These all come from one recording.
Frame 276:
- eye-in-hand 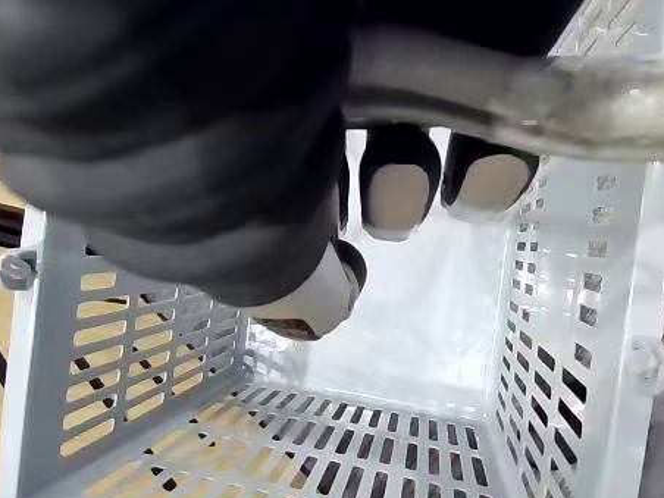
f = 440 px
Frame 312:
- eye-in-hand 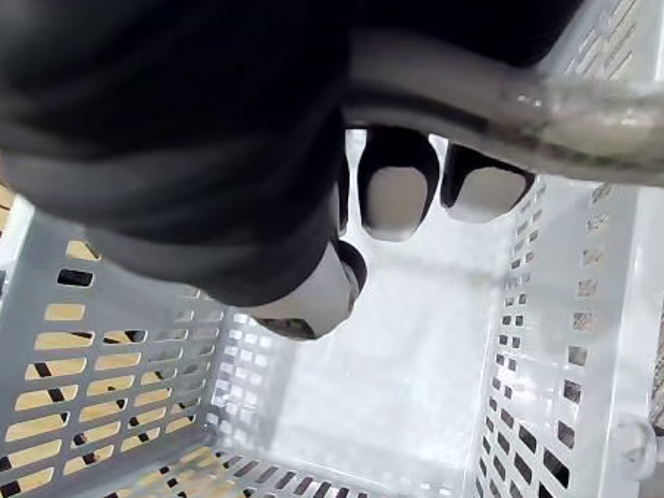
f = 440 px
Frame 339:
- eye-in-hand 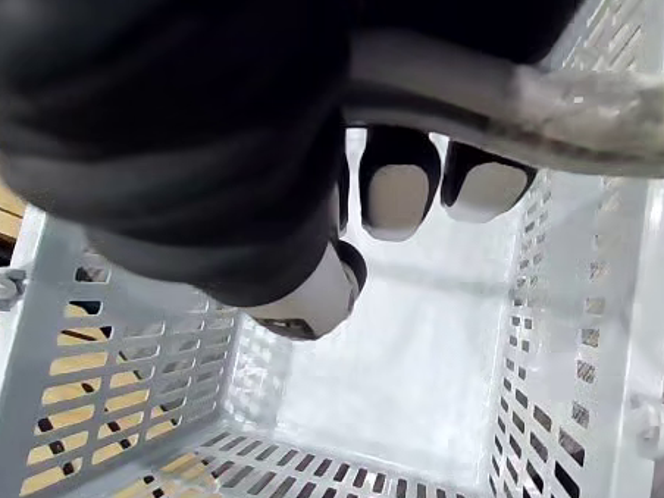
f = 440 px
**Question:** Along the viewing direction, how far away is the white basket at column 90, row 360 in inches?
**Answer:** 8.9 inches

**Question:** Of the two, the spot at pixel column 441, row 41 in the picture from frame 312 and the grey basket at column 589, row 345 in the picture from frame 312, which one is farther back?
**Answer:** The grey basket at column 589, row 345 in the picture from frame 312

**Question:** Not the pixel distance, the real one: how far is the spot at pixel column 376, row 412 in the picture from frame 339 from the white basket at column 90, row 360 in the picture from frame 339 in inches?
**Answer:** 7.9 inches

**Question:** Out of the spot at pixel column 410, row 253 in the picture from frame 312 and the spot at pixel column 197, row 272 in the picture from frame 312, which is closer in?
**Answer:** The spot at pixel column 197, row 272 in the picture from frame 312

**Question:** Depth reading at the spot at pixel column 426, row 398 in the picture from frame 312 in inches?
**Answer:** 13.5 inches

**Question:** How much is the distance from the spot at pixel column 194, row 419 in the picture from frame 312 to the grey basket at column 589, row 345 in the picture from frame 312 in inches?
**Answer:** 11.2 inches

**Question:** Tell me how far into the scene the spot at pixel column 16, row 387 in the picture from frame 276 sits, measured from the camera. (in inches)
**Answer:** 8.6 inches

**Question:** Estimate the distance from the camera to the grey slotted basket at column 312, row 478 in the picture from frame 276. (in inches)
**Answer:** 10.4 inches

